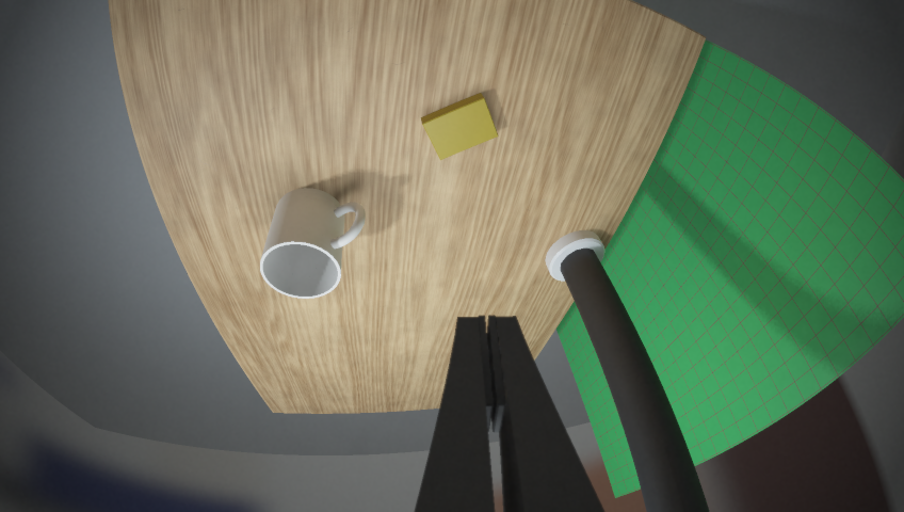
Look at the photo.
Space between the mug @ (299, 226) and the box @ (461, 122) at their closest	3.6 inches
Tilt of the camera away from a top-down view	47 degrees
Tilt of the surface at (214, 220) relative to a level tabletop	0 degrees
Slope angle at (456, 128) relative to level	0 degrees
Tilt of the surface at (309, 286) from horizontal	90 degrees
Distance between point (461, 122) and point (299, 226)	7.2 inches
